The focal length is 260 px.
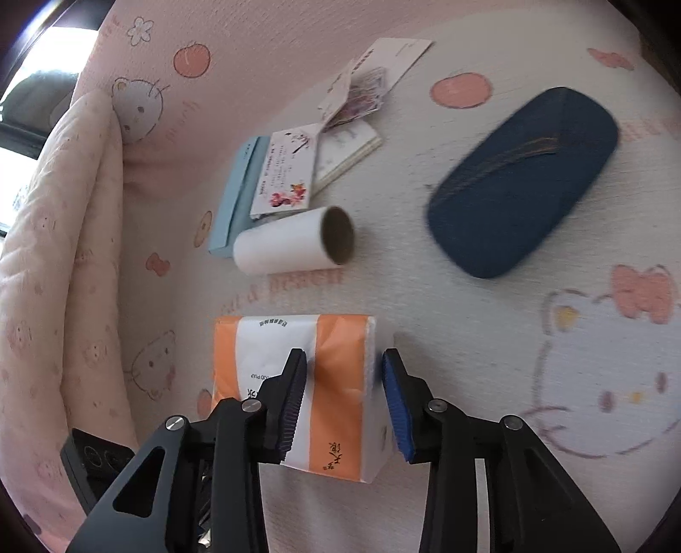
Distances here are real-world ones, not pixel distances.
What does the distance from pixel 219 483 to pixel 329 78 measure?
0.400 meters

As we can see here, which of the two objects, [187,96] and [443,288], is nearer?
[443,288]

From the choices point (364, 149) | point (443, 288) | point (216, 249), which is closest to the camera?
point (443, 288)

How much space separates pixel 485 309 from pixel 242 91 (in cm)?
42.8

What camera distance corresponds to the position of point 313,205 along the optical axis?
222 mm

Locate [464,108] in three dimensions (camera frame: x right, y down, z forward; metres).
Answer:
(0.096, -0.141, 0.154)

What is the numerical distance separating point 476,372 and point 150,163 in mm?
608

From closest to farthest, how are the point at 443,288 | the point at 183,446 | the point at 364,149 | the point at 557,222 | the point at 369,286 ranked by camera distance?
the point at 183,446 < the point at 557,222 < the point at 443,288 < the point at 369,286 < the point at 364,149

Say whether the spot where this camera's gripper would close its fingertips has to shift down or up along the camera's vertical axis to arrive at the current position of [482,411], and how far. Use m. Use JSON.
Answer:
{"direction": "down", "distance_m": 0.029}

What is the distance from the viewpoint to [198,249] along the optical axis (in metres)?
0.368

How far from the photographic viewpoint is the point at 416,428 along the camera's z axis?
0.236 ft

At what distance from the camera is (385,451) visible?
0.121 meters

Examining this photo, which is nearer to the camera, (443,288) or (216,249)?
(443,288)

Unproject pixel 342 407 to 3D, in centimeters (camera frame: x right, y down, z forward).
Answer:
(0.0, 5.5, 11.1)

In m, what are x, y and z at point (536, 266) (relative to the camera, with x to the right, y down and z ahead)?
(0.104, -0.011, 0.112)

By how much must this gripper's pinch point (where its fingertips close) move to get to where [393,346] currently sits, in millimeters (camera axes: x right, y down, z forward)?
(27, -4, 10)

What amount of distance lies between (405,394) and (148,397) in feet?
1.545

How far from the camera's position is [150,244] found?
1.354ft

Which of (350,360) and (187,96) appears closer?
(350,360)

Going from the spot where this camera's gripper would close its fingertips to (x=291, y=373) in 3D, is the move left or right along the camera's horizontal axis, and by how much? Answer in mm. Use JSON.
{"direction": "left", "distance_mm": 22}

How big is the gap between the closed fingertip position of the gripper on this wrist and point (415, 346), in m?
0.044

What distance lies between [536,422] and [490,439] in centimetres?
6.2

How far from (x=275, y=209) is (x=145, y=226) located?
398 mm

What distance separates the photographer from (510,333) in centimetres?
11.5

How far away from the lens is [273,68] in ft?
0.886

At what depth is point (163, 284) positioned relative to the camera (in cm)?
40.9

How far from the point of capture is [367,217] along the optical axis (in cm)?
18.7
